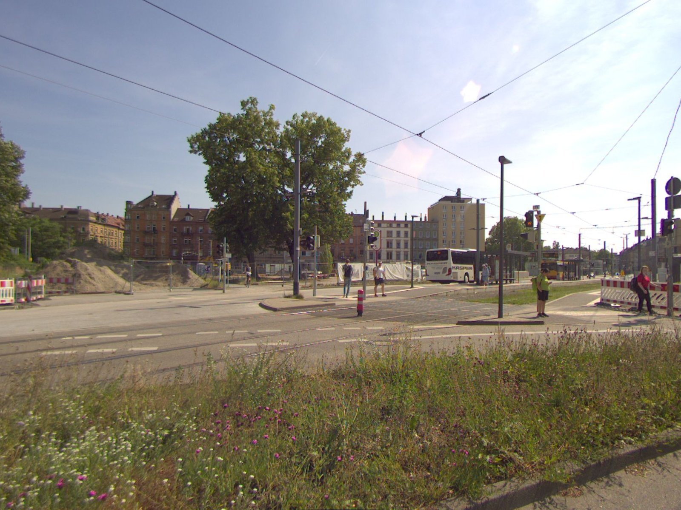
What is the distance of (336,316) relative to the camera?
477 inches

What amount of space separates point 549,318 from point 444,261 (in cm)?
2451

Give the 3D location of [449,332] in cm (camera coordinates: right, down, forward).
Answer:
(242, 166, 929)

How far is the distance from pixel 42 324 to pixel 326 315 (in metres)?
7.18

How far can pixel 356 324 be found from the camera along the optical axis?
34.6 feet

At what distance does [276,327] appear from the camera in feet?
33.2

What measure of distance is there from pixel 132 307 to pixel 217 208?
36.5m

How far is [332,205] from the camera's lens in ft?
185

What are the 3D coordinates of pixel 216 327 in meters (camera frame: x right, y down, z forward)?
(-2.95, 1.66, 9.94)

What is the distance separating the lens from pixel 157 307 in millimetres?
15055

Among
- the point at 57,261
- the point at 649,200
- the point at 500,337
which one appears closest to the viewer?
the point at 500,337

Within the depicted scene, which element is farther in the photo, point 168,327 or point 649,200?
point 649,200

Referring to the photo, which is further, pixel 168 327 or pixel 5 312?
pixel 5 312

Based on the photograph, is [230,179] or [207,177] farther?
[207,177]

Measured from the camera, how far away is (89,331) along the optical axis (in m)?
9.27

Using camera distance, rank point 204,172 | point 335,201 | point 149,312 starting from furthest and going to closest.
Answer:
1. point 204,172
2. point 335,201
3. point 149,312

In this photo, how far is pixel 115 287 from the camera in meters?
25.3

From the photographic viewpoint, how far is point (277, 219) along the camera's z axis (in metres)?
49.9

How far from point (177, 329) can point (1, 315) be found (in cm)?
686

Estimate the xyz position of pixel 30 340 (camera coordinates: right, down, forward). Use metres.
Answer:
(-6.04, 1.59, 8.20)

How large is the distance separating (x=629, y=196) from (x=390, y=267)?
79.8 ft

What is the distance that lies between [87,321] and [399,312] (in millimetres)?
9011

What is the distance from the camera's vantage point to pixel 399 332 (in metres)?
9.46
